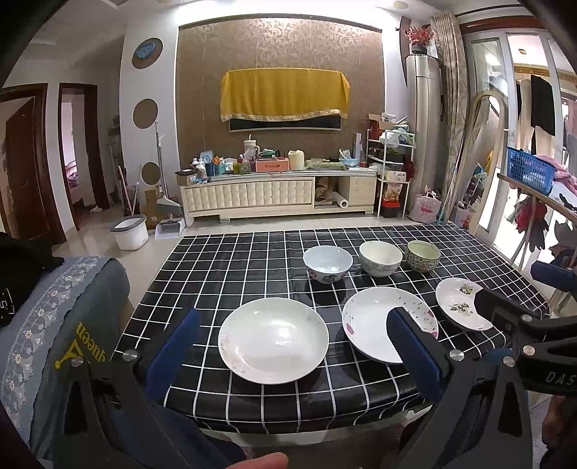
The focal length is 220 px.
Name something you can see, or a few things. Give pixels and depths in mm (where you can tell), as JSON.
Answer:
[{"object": "rose-patterned plate", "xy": [378, 317], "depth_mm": 384}, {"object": "green patterned bowl", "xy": [423, 255]}, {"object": "plain white plate", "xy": [273, 340], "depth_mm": 347}, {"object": "white bowl", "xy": [380, 257]}, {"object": "pale blue bowl", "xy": [327, 263], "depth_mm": 521}, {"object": "grey embroidered cover", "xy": [54, 324]}]

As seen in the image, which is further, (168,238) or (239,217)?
(239,217)

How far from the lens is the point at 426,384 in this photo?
0.06 meters

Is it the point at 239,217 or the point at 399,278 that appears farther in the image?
the point at 239,217

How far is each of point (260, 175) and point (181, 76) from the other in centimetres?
132.7

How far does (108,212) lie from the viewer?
2.32 metres

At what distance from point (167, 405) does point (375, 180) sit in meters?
2.04

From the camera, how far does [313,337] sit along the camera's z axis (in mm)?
343

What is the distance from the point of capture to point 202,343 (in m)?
0.34

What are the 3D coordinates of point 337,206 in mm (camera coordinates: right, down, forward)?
(397, -315, 1910)

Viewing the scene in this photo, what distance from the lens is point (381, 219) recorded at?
1890mm

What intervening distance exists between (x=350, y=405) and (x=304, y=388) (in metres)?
0.07

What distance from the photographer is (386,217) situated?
6.313 feet

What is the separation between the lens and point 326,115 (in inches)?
68.71

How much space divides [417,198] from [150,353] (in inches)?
85.44

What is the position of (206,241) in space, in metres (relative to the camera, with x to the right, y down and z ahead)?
(-0.273, -0.003, 0.671)

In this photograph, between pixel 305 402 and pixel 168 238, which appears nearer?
pixel 305 402

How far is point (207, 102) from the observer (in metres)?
1.63
